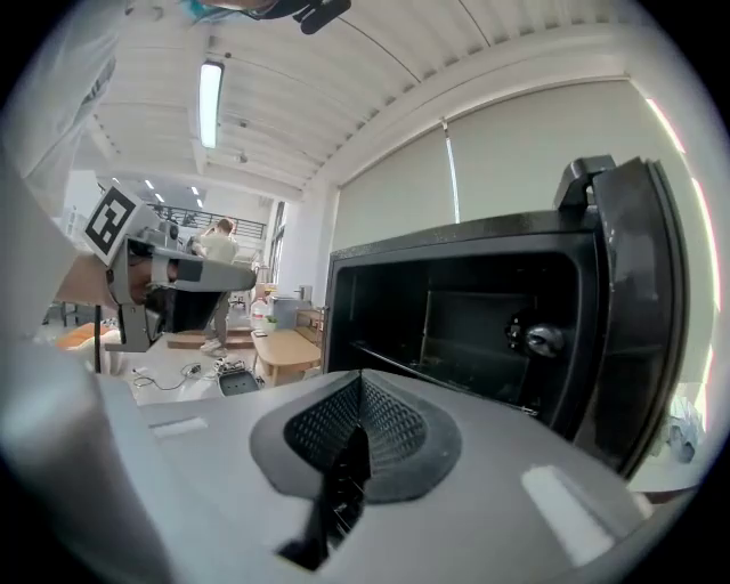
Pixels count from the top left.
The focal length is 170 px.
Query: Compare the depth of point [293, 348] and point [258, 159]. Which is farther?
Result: Point [258, 159]
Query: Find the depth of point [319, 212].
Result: 7.6 ft
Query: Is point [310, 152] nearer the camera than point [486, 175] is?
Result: No
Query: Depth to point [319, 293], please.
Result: 7.4 ft
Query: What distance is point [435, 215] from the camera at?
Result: 4.1 ft
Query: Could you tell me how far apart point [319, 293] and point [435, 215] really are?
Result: 5.4 ft
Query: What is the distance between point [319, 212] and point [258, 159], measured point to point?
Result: 4.4 ft
